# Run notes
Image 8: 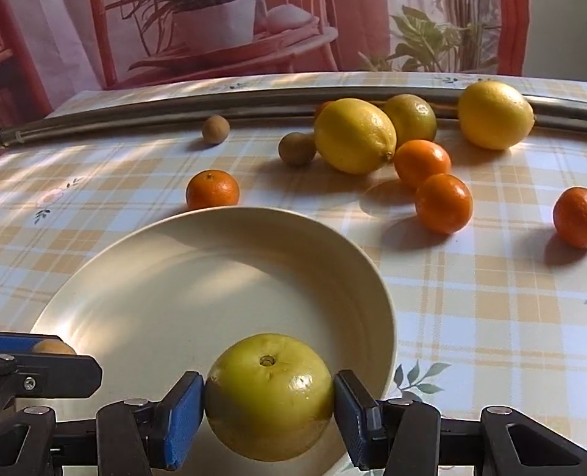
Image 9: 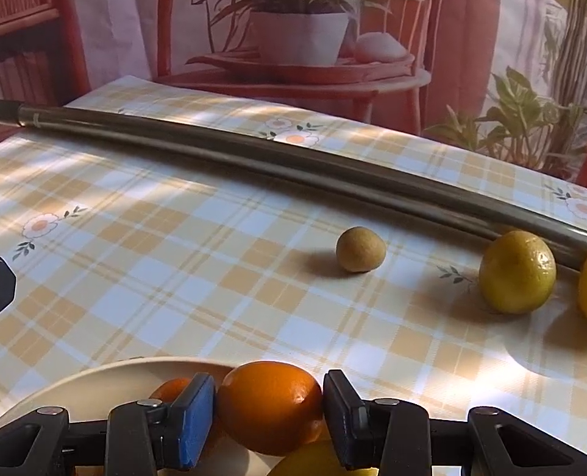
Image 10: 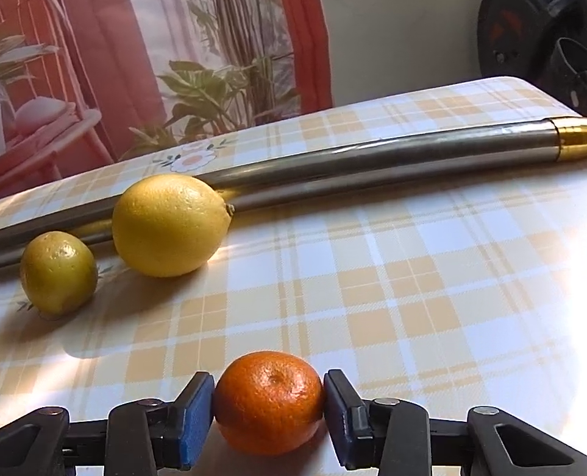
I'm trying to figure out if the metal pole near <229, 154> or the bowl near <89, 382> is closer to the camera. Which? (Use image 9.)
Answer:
bowl
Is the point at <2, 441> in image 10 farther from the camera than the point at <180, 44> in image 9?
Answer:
nope
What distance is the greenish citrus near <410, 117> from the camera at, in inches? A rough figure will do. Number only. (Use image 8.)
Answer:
13
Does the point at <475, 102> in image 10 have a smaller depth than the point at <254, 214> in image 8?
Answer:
nope
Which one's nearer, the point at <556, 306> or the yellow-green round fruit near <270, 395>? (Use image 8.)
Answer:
yellow-green round fruit near <270, 395>
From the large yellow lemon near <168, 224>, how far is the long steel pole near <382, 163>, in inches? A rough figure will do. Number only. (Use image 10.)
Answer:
5
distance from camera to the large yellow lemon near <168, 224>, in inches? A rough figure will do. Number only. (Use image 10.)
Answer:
9
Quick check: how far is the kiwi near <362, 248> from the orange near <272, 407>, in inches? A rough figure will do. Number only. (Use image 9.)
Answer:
6
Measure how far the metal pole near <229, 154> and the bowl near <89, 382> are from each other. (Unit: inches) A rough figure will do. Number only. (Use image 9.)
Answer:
9
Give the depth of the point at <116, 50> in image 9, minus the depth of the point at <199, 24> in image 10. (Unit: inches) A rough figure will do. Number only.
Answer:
-5
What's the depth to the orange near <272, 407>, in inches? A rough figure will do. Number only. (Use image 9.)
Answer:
5
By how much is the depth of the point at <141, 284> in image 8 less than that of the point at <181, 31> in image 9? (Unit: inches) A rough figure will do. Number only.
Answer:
13
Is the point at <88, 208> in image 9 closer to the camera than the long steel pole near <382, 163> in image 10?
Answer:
nope
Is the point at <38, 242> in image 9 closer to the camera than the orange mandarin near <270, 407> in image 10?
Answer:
nope
